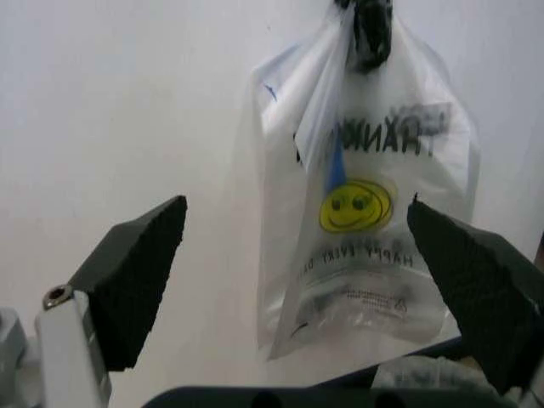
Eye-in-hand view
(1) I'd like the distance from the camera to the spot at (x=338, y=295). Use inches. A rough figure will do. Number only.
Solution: 18
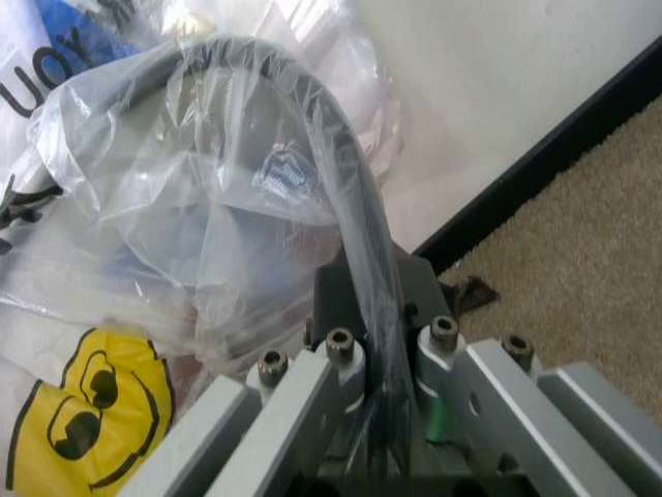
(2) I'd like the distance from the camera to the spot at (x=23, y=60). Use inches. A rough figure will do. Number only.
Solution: 12
